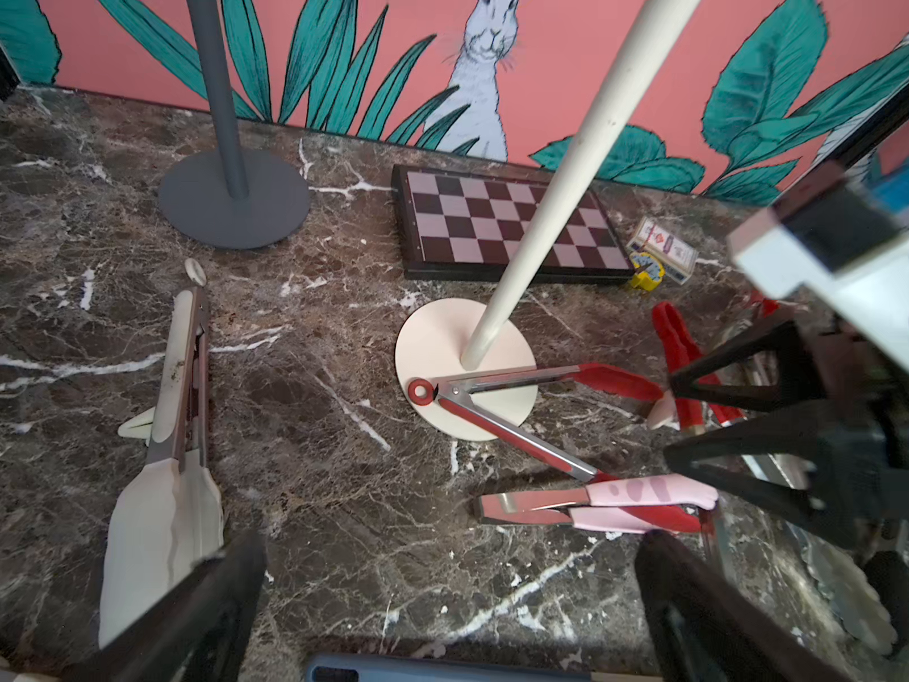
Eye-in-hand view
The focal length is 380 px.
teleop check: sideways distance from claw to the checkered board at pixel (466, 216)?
2.6cm to the right
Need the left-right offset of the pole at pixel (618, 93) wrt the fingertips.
7.8cm to the right
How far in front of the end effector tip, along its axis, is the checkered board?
about 37.5cm
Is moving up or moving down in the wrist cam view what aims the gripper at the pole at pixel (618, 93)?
up
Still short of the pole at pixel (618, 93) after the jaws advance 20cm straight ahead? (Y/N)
N
